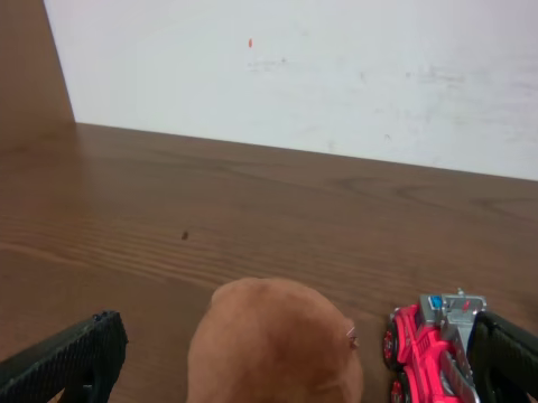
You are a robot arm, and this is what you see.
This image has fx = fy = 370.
To get the red truck at (429, 353) out of the picture by the longest sideways route, do I slide it left or right?
Left

To swap the red truck at (429, 353) and the plush at (272, 347), which way should someone at the camera slide the plush at (272, 347), right or left?
Right

